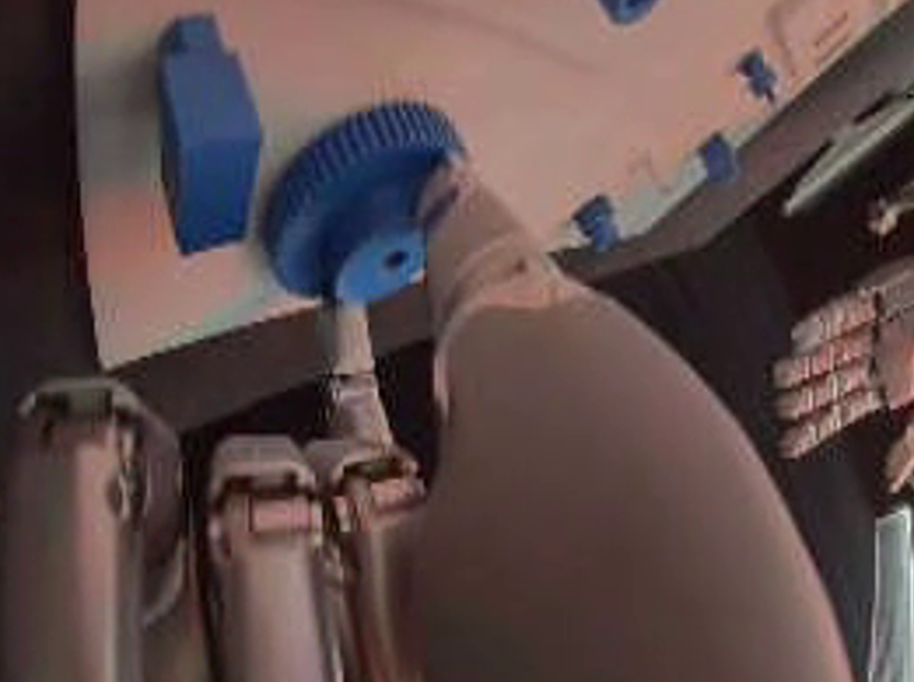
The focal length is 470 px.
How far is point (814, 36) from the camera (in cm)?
17.3
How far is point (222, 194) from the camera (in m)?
0.06
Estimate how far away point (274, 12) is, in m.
0.07
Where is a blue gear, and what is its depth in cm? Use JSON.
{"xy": [341, 218], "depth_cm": 11.3}
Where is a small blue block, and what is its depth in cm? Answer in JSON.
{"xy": [211, 131], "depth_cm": 5.4}
